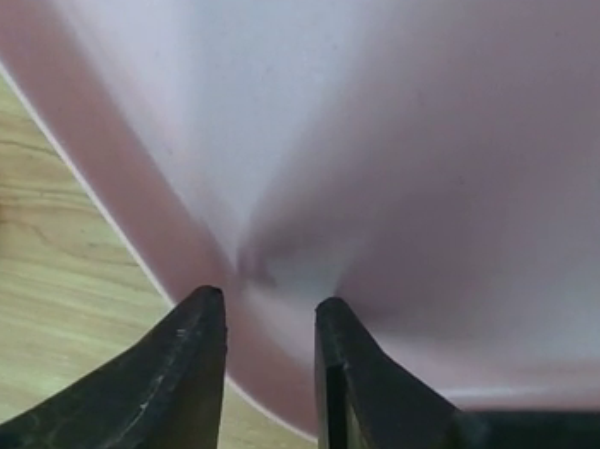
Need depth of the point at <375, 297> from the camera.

14cm

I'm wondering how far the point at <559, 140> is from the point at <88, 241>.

11cm

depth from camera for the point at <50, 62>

13cm

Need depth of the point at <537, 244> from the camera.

12cm

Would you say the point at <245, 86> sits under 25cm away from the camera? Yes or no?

yes

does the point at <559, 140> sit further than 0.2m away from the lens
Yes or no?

no

